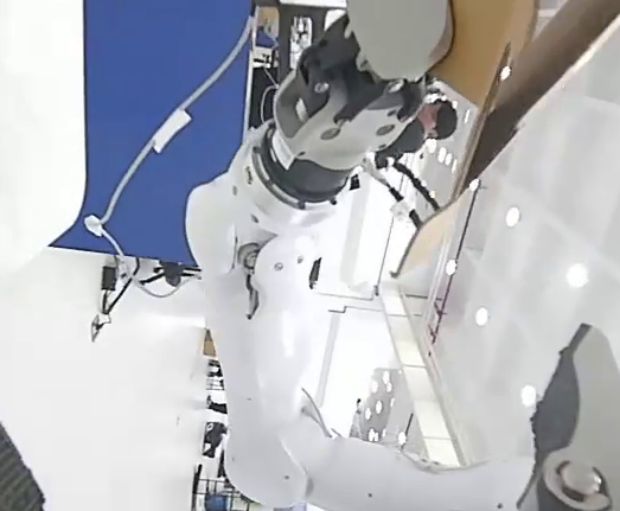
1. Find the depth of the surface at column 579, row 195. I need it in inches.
260.4 in.
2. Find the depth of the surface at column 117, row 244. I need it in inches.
50.1 in.
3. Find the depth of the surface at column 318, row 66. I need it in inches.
11.8 in.
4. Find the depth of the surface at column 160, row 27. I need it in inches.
43.6 in.
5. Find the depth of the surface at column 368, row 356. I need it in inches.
303.4 in.
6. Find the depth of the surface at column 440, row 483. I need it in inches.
22.4 in.
